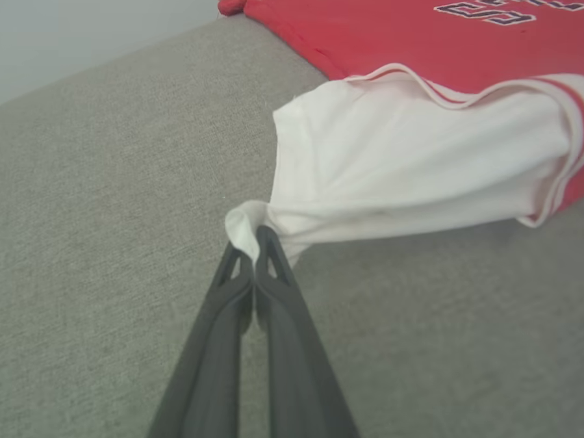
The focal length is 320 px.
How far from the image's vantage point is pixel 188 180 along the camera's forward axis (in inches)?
7.39

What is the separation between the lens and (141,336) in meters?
0.141

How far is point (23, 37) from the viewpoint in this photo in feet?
1.337

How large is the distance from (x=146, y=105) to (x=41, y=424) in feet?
0.706

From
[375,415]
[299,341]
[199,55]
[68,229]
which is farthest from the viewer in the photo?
[199,55]

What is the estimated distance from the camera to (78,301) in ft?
0.500

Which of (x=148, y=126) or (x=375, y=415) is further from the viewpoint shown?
(x=148, y=126)

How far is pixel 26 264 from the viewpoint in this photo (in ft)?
0.552

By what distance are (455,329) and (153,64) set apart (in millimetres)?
316

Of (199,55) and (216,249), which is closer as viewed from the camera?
(216,249)

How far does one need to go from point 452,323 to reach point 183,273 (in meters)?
0.124

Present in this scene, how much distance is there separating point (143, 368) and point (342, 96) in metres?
0.161

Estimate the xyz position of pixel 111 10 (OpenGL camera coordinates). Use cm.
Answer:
(-26.6, 31.0, -43.2)

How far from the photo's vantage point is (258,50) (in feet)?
0.874

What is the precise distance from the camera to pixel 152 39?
0.480m

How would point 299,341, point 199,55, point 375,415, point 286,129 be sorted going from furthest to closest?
point 199,55 → point 286,129 → point 375,415 → point 299,341

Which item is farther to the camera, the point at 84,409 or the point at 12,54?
the point at 12,54

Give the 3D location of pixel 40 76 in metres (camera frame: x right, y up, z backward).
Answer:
(-0.397, 0.226, -0.452)

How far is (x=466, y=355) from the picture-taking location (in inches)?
5.19

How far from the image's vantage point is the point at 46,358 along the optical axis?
0.139 meters

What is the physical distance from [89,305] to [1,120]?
26.7 centimetres

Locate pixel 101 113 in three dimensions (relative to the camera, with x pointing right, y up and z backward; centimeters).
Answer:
(-15.9, 8.8, -24.7)

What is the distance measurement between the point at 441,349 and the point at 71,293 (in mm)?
178
